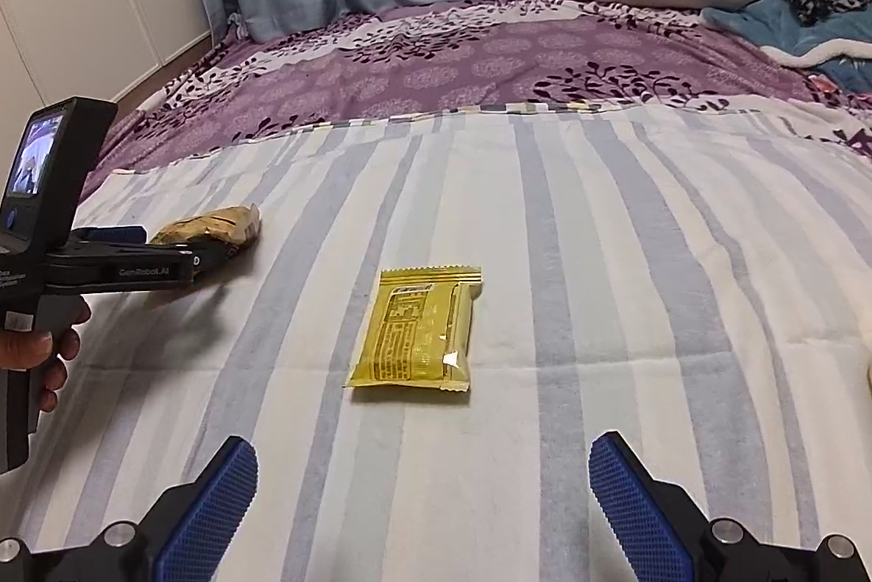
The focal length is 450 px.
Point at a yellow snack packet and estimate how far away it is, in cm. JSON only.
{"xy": [418, 333], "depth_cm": 20.2}
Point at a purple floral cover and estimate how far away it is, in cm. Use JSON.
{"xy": [462, 57], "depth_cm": 74.6}
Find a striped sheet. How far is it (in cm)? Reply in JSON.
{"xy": [572, 241], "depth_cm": 24.5}
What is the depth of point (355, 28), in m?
1.068
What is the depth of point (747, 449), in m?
0.140
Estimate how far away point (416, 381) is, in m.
0.190
